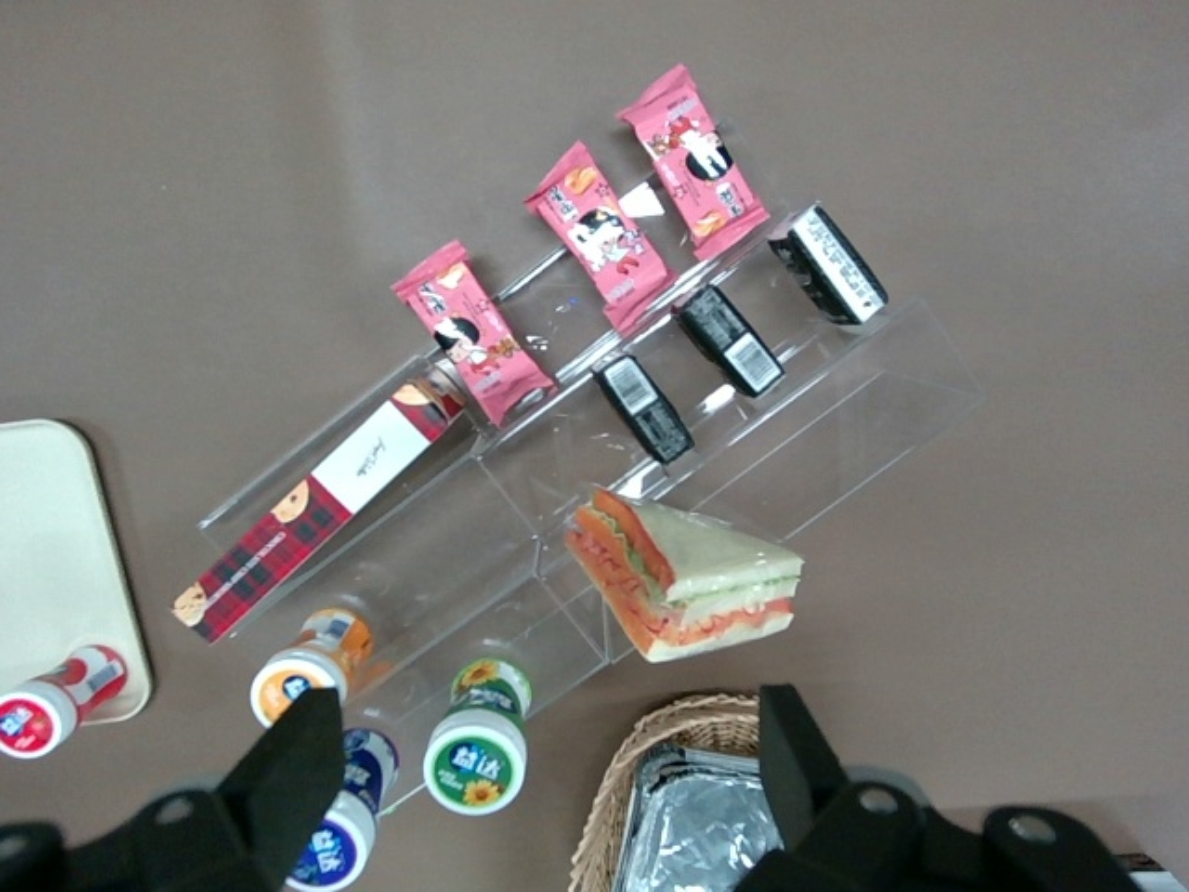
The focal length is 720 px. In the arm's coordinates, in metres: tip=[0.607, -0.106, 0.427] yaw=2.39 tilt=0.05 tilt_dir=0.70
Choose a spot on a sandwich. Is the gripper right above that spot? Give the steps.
Sandwich: pixel (690, 577)
Spot straight below the gripper: (596, 419)
Offset right in the image ≈ 0.049 m
Offset up in the image ≈ -0.043 m
Image right, in the arm's axes = (cos(yaw), sin(yaw)) = (cos(2.39), sin(2.39)) = (-0.731, 0.683)
Image up, in the arm's axes = (-sin(yaw), cos(yaw)) = (-0.683, -0.731)
Move = offset right × image right + offset up × image up = 0.049 × (-0.731, 0.683) + (-0.043) × (-0.683, -0.731) = (-0.006, 0.065) m
New position = tip + move = (0.607, -0.106) + (-0.006, 0.065) = (0.601, -0.041) m
Length of the move = √((-0.006)² + 0.065²) = 0.065 m
Lined up (within 0.02 m)? 0.065 ≥ 0.02, so no
